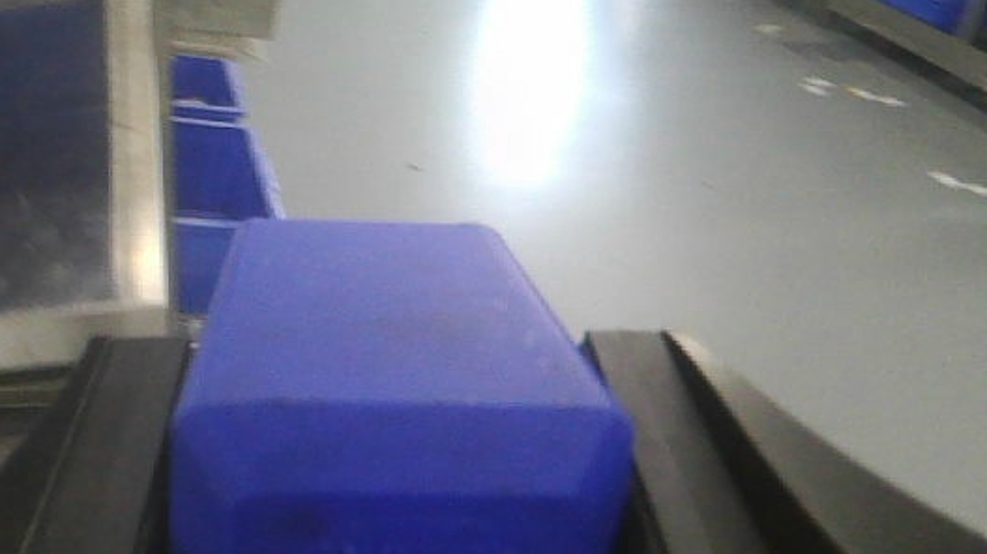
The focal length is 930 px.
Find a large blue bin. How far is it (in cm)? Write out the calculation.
Pixel: (397, 433)
Endpoints: (173, 422), (630, 422)
Size in the image = 630 - 173 = 457 px
True size ~ 4.0 cm
Distance from the camera = focal length * true size / size in the image = 930 * 4.0 / 457 = 8.1 cm
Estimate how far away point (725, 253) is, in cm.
244.7
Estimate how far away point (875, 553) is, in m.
0.070
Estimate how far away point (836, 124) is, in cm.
316.3
